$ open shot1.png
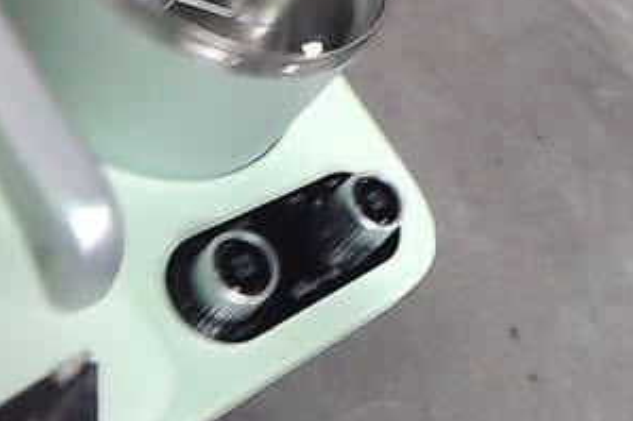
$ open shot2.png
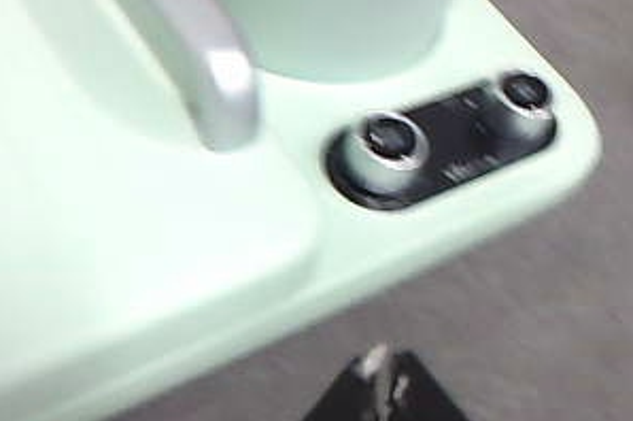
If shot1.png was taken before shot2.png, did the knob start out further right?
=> no
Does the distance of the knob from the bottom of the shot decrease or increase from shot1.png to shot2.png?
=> increase
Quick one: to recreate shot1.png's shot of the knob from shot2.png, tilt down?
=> no
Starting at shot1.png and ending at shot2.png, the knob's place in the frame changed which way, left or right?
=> right
